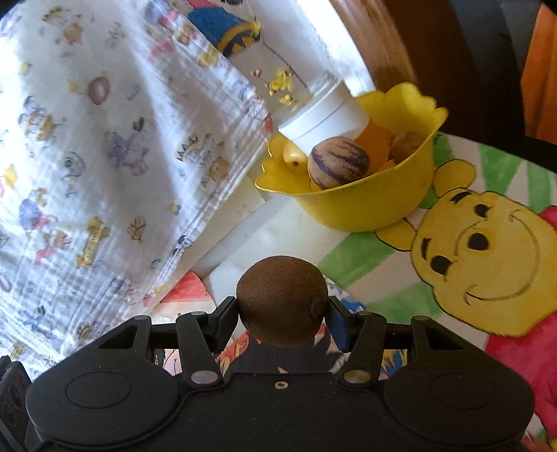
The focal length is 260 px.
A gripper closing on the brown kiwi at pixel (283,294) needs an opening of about 4.5 centimetres.
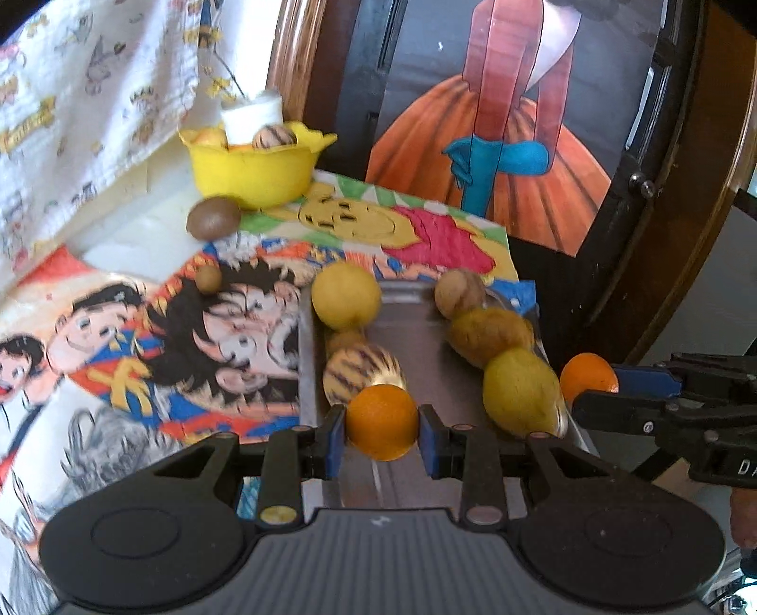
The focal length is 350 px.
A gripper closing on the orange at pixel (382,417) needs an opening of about 3.1 centimetres.
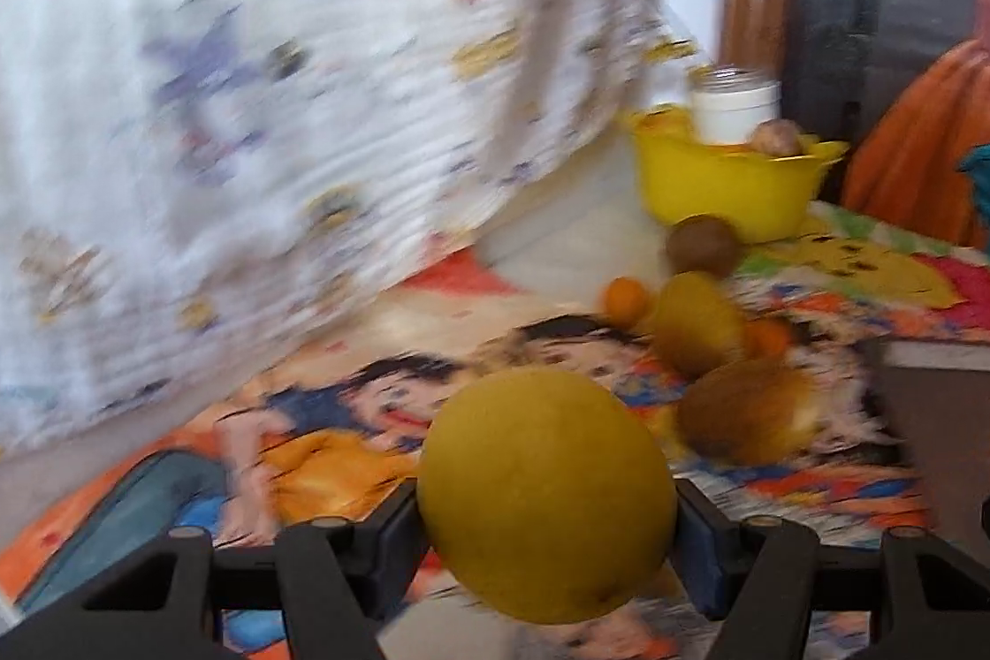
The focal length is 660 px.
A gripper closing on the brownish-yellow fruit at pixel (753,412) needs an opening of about 4.9 centimetres.
